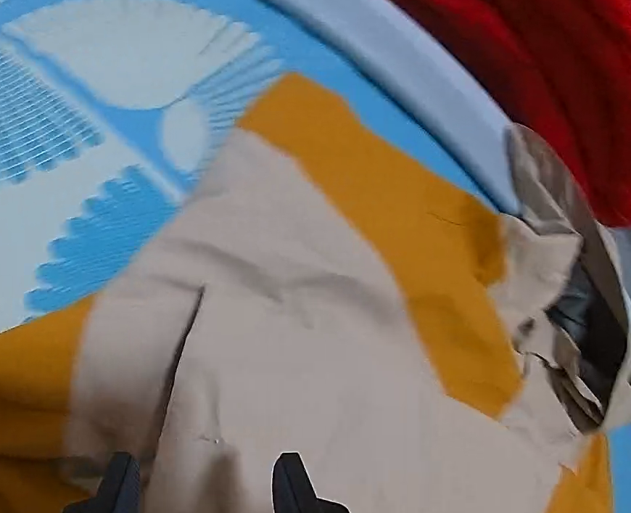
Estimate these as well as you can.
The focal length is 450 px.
Camera-to-spot at (145, 17) range? In metres, please. Number only. 0.277
Camera-to-spot at (49, 42) range? In metres, please. Number only. 0.229
Camera-to-spot at (166, 107) range? In metres, please. Number only. 0.254
Camera-to-spot at (199, 413) range? In metres, please. Number only. 0.174
Camera-to-spot at (451, 208) range? In metres, please. Number only. 0.344
